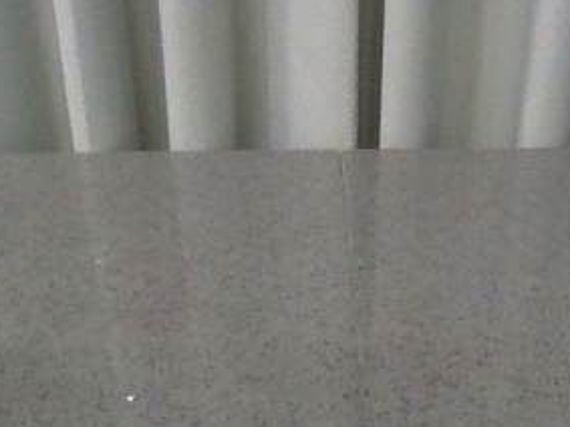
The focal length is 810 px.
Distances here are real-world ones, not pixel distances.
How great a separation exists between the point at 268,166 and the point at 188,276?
0.603ft

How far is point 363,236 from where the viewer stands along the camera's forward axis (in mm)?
522

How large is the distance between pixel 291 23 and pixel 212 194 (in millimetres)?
166

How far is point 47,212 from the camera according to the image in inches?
22.05

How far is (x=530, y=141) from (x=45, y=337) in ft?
1.449

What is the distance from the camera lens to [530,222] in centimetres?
54.0

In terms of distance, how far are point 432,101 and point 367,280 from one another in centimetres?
25.5

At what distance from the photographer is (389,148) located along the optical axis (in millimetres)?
688

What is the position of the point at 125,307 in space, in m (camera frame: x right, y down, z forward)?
(-0.088, 0.052, 0.441)

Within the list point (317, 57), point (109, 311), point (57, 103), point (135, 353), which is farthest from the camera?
point (57, 103)

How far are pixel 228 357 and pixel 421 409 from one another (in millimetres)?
100

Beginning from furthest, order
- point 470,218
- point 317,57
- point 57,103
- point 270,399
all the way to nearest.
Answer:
point 57,103
point 317,57
point 470,218
point 270,399

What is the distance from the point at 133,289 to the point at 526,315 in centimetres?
22.0

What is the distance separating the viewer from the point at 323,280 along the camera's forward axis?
0.469 meters

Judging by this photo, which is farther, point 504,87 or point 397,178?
point 504,87

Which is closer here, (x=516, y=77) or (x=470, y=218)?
(x=470, y=218)

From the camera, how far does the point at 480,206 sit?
1.853 feet

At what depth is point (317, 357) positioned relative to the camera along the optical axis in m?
0.396

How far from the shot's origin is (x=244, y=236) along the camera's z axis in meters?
0.524

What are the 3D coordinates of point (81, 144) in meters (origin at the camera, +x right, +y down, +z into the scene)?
(-0.173, -0.058, 0.691)

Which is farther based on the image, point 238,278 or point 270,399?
point 238,278

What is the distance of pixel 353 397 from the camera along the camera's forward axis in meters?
0.365

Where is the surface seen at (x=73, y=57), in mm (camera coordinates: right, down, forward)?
(-170, -125, 660)
